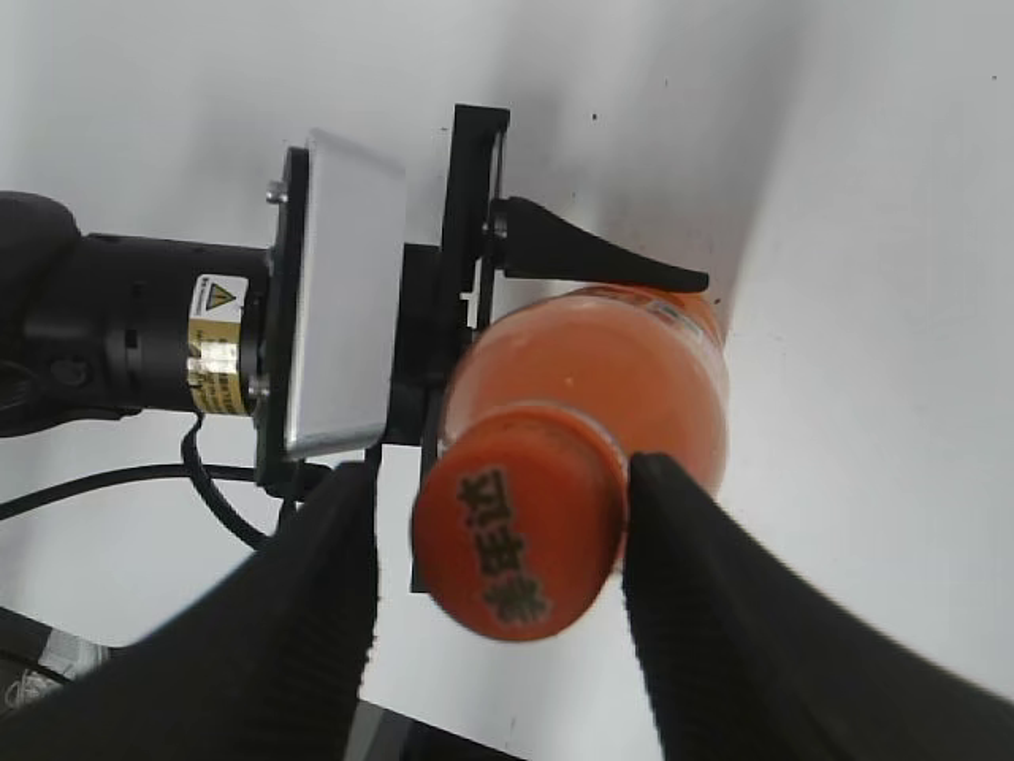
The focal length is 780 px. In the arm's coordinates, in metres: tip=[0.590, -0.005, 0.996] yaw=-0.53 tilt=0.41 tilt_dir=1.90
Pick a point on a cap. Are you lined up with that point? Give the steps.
Cap: at (515, 539)
Where the gripper would land: (503, 516)
Error right in the image: about 0.007 m
Error up in the image: about 0.004 m
Image right, in the arm's axes = (cos(yaw), sin(yaw)) = (cos(-0.53), sin(-0.53)) = (0.863, -0.506)
Image up, in the arm's axes = (-sin(yaw), cos(yaw)) = (0.506, 0.863)
Move = error right * image right + error up * image up = 0.007 * (0.863, -0.506) + 0.004 * (0.506, 0.863) = (0.008, 0.000) m
New position = tip + move = (0.590, -0.005) + (0.008, 0.000) = (0.598, -0.005) m
Length of the move = sqrt(0.008^2 + 0.000^2) = 0.008 m
Lined up (within 0.02 m)? 0.008 < 0.02, so yes
